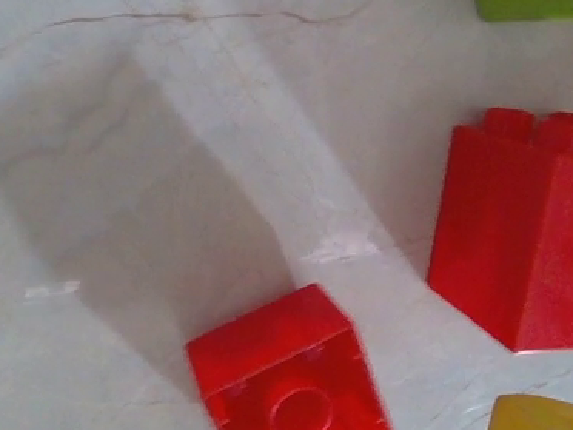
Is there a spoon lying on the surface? No, there isn't.
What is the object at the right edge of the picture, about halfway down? A red toy brick
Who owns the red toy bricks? The photo can't show who owns them.
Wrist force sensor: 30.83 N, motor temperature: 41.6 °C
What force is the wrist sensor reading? 30.83 N
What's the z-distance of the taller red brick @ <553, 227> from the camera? Approximately 11.3 cm
